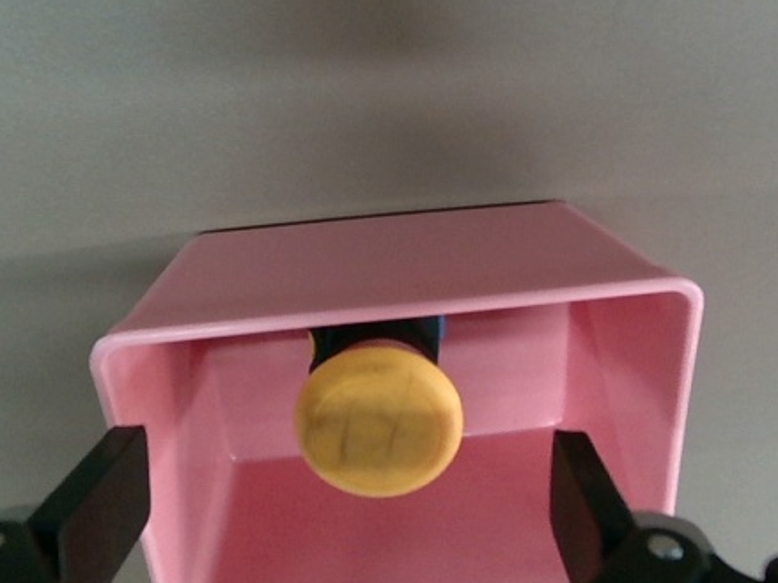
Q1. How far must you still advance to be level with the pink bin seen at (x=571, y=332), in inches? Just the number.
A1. 3.2

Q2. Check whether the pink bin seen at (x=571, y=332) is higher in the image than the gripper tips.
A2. yes

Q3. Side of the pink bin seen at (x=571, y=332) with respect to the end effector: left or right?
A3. right

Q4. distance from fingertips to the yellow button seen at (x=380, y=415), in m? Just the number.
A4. 0.017

